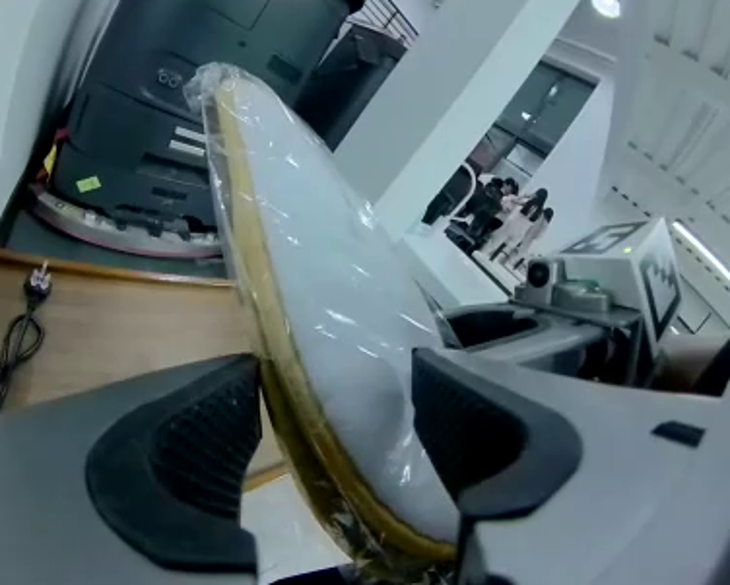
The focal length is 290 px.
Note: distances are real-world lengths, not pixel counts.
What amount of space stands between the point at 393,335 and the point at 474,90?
0.699 m

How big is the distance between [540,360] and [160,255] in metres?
0.952

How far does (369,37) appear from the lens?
812mm

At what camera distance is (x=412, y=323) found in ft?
0.395

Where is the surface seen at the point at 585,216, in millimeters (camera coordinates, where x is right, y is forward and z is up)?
(3741, 4250, 1071)

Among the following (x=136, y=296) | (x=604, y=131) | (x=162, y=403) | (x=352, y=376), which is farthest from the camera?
(x=604, y=131)

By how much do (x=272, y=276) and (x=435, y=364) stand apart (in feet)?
0.190

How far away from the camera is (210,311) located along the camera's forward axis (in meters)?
0.403

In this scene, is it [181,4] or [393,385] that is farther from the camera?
[181,4]

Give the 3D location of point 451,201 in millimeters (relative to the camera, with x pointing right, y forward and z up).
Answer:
(397, 1253, 398)

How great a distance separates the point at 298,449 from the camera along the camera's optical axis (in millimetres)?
95

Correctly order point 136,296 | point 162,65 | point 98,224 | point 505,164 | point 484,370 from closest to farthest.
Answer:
point 484,370 < point 136,296 < point 162,65 < point 98,224 < point 505,164

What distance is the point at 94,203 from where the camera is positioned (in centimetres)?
56.3

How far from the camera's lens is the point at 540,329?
0.495ft

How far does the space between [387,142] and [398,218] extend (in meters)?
0.213

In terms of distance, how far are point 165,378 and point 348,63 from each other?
1.178 m

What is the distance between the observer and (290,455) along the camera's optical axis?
0.096m

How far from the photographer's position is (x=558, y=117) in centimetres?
444.7

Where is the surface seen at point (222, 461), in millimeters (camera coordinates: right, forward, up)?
(-39, 76, -50)

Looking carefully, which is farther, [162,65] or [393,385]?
[162,65]

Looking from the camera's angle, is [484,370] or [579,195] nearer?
[484,370]

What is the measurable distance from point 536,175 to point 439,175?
17.034 feet

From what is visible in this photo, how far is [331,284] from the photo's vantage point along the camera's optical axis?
105 mm
